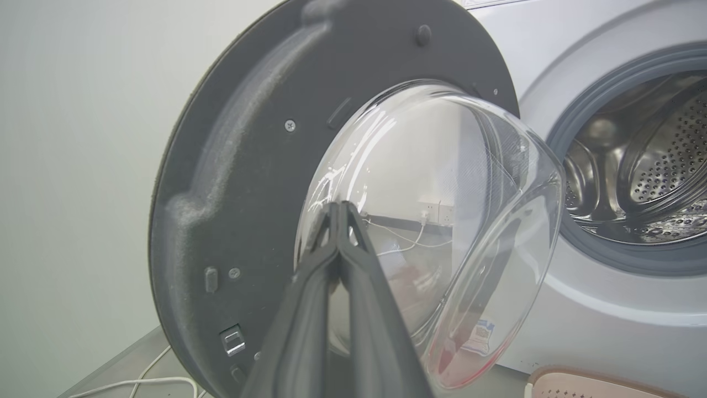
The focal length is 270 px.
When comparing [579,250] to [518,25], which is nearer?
[518,25]

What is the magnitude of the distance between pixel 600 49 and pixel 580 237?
0.977ft

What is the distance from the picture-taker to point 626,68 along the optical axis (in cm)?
35.1

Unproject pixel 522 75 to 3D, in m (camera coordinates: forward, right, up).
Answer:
(0.394, 0.255, 0.172)

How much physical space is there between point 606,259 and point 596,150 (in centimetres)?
18.8

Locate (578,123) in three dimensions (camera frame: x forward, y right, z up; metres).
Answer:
(0.396, 0.343, 0.102)

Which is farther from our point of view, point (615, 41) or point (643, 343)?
point (643, 343)

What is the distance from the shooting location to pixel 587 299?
464 millimetres

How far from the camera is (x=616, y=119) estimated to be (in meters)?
0.38

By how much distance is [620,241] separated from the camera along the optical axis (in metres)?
0.44

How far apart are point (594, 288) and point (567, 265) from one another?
6.0 cm

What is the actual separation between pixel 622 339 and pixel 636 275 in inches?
4.88

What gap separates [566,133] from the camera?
1.337 ft

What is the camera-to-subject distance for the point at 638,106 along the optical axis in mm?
361

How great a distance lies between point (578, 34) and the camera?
0.35 metres

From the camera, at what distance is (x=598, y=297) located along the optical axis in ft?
1.50

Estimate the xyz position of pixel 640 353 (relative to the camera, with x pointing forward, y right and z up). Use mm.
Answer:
(437, 508, -284)

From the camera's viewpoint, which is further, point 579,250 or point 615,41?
point 579,250

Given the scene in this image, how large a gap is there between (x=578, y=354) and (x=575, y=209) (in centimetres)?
28.5

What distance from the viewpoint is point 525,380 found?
554mm

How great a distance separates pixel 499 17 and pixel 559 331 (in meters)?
0.56
